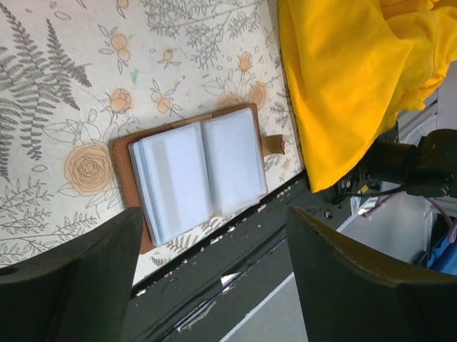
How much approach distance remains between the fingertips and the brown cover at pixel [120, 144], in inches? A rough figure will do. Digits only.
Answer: 4
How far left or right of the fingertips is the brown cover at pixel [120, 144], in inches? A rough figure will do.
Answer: left by 3
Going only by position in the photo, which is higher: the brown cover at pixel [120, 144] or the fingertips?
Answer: the brown cover at pixel [120, 144]
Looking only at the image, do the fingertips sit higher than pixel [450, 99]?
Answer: no
